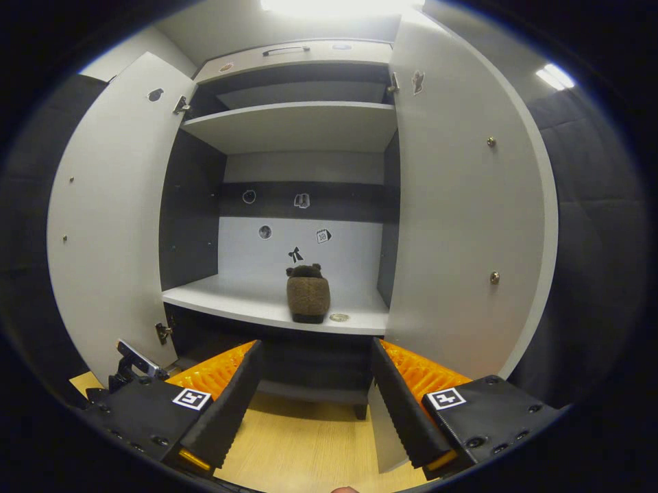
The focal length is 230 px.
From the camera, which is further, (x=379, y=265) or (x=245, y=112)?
(x=379, y=265)

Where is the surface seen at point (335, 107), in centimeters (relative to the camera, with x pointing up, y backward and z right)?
(30.8, -34.6, 1.6)

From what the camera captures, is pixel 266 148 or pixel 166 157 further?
pixel 266 148

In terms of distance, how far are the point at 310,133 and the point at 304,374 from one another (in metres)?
0.65

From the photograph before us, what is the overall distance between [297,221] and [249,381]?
53.3 centimetres

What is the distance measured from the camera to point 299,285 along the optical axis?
0.34 m

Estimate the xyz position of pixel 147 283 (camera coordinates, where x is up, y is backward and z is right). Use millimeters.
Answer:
(-82, -316, -357)

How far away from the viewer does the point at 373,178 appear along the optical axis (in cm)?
57.9

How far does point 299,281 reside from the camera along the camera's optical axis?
0.35 m

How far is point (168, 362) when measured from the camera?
12.79 inches

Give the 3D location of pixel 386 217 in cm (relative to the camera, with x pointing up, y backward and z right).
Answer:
(8.5, -54.3, 14.7)

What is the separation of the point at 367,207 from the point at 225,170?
1.502 feet

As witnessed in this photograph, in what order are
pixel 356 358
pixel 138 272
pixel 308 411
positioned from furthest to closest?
pixel 356 358, pixel 308 411, pixel 138 272

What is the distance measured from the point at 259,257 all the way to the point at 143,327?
1.303 ft

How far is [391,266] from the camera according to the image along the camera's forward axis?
17.68 inches

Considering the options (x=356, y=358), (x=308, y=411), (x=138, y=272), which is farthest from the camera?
(x=356, y=358)

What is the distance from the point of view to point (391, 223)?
0.49 metres

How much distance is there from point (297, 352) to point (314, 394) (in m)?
0.17

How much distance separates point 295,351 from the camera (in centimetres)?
51.2

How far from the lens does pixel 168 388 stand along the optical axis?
0.06 meters

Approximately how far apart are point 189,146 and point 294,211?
0.36 metres

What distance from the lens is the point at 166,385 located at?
0.187 ft

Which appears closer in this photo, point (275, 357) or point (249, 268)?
point (275, 357)
